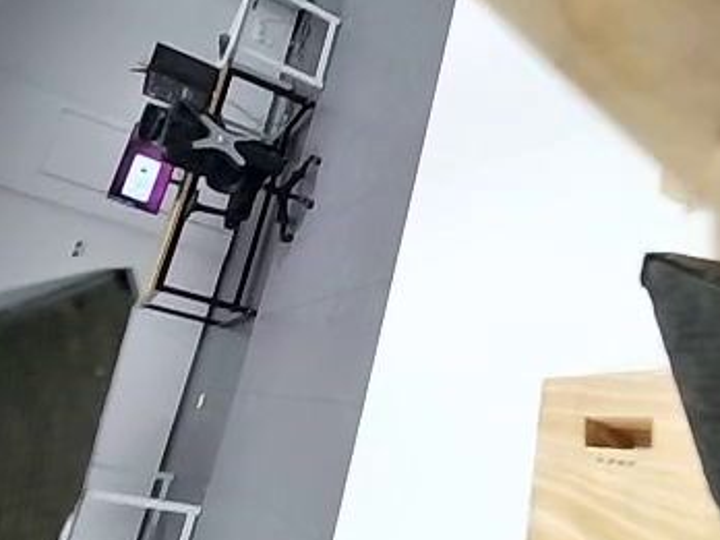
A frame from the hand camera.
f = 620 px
closer one (point (x=54, y=406), point (x=567, y=17)): point (x=54, y=406)
depth order point (x=516, y=243) vs point (x=675, y=307) - farther: point (x=516, y=243)
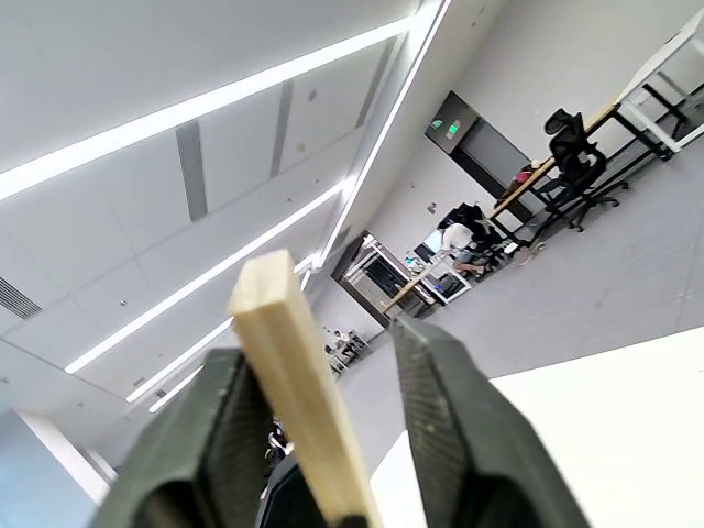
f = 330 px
closer one (point (x=281, y=309), point (x=595, y=406)): point (x=281, y=309)
depth order point (x=230, y=457) vs point (x=685, y=290) - farther: point (x=685, y=290)
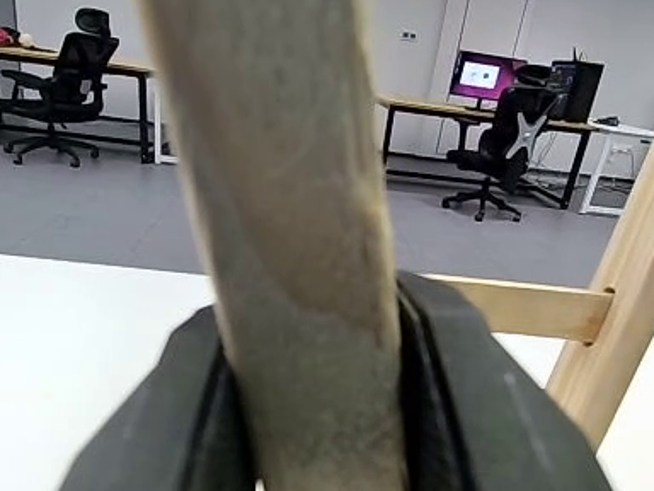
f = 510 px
closer one (point (x=571, y=336), point (x=426, y=408)): point (x=426, y=408)
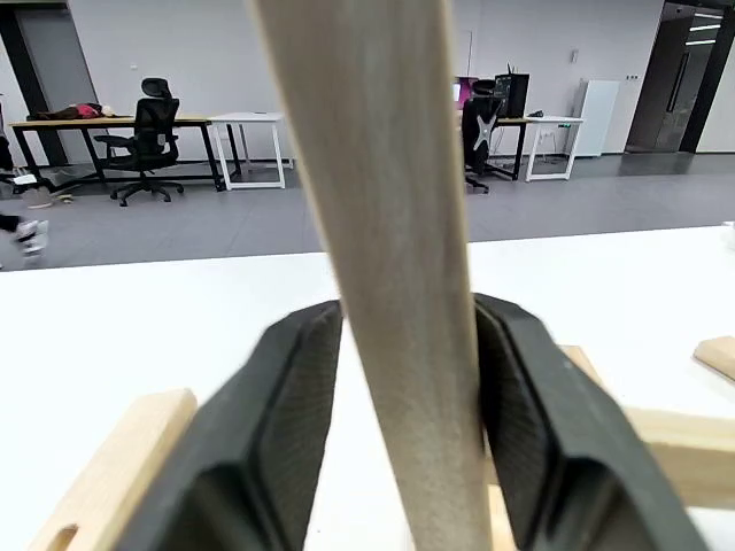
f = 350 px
closer one (point (x=49, y=518), point (x=417, y=387)): point (x=417, y=387)
